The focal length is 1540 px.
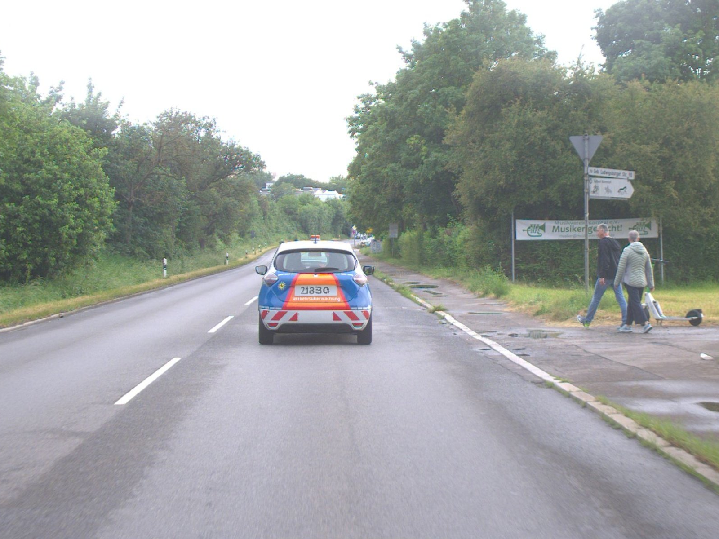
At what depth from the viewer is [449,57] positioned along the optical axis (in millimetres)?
78813

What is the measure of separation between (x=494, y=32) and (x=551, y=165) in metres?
27.7

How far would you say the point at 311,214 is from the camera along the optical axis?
71.6ft

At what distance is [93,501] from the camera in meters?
8.96

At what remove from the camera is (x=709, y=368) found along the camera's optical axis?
17.3m

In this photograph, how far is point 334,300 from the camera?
860 inches

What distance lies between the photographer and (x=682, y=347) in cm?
2080

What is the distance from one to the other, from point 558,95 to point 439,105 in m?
26.0

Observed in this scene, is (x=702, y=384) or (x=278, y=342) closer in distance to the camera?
(x=702, y=384)

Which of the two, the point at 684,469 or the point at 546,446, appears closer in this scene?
the point at 684,469

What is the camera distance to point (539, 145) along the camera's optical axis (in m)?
51.0

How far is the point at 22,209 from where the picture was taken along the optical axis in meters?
47.2

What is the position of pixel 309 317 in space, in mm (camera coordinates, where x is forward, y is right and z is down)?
(21610, -698, 672)

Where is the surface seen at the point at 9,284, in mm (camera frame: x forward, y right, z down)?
(44956, -10257, 432)

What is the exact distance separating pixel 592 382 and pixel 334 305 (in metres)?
6.17

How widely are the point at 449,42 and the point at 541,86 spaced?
95.8 feet

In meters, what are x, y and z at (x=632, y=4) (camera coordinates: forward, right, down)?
(69.45, 12.28, -11.87)

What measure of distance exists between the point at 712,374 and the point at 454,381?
2790 millimetres

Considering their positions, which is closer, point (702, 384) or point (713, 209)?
point (702, 384)

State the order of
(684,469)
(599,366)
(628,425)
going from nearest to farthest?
(684,469) → (628,425) → (599,366)

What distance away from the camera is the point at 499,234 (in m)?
54.8

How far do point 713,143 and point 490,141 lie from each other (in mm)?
8003

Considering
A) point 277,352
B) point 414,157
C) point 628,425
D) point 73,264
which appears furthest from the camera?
point 414,157
